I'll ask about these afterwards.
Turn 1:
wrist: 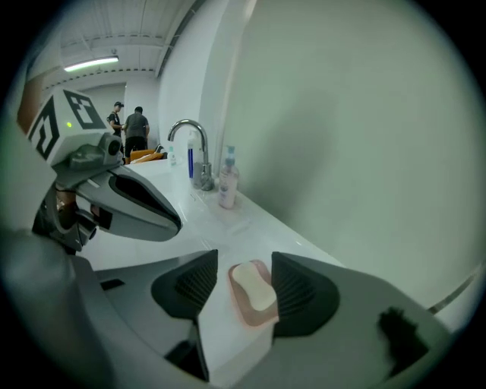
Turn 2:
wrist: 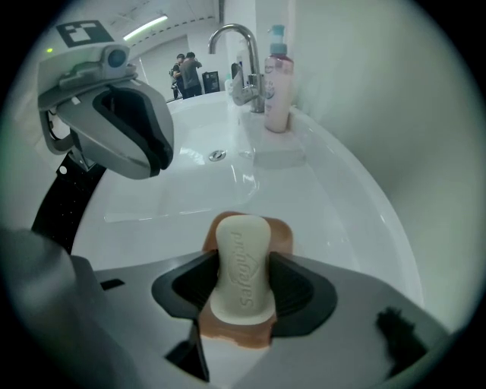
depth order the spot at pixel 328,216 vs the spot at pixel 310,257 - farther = the spot at pixel 328,216
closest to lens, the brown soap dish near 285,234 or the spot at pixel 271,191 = the brown soap dish near 285,234
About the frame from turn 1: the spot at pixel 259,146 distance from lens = 50.2cm
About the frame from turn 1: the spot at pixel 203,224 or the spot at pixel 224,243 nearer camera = the spot at pixel 224,243
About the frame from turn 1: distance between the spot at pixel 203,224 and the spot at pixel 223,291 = 24.4cm
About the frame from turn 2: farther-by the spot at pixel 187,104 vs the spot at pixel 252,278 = 39.9cm
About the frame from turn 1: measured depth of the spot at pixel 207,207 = 36.1cm
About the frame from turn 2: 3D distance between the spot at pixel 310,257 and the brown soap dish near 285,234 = 3.7cm
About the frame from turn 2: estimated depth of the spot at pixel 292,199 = 13.8cm
